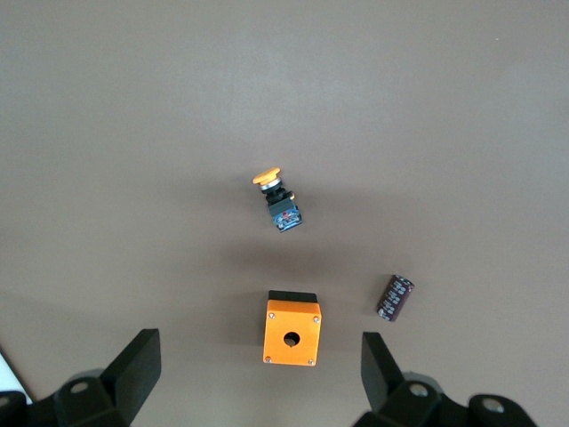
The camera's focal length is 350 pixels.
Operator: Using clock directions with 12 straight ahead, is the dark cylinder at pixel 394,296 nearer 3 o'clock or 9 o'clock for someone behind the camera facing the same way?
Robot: 3 o'clock
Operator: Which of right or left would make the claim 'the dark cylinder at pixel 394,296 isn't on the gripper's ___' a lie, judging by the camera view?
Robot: right
